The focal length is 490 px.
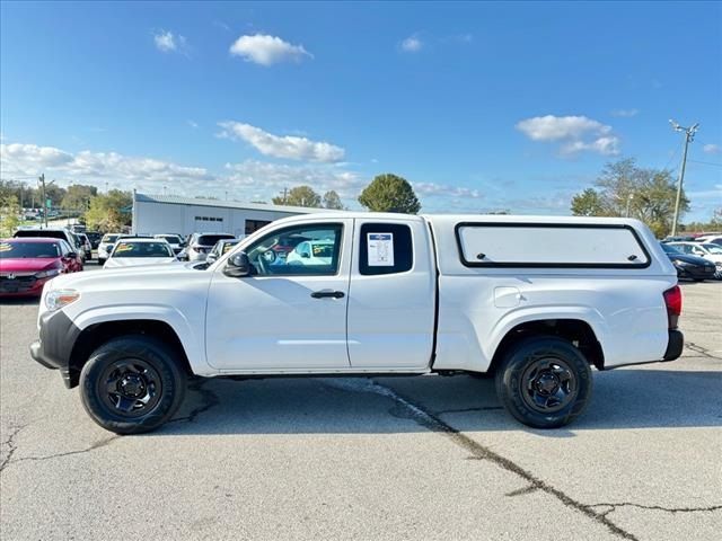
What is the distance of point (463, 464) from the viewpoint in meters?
3.65

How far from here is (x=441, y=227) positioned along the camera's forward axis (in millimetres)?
4527

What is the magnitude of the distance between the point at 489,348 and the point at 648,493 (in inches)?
61.4

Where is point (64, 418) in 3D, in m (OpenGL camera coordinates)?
(-2.73, -1.37, -4.49)

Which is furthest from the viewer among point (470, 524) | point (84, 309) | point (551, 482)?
point (84, 309)

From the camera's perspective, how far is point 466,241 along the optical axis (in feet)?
14.7

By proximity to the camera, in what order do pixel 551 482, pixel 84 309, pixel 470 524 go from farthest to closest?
pixel 84 309 > pixel 551 482 > pixel 470 524

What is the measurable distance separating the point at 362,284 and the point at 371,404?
4.67 ft

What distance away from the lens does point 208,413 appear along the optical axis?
15.3 ft

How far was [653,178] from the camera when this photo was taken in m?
53.1

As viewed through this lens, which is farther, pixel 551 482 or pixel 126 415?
pixel 126 415

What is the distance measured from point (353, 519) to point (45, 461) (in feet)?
7.97

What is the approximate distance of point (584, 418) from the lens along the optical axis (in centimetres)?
466

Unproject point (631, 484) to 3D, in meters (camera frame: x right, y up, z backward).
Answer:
(1.89, -1.49, -3.40)

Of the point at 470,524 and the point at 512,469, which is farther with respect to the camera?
the point at 512,469

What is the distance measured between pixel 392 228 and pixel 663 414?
10.8 ft

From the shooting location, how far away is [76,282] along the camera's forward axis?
4.22 m

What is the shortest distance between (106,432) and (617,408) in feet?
16.0

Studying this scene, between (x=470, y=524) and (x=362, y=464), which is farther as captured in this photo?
(x=362, y=464)

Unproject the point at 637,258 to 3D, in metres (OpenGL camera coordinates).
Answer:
(2.60, 0.11, -4.56)

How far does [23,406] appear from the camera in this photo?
15.7ft

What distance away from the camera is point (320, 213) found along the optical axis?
4.41 metres

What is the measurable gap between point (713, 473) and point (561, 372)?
128 centimetres
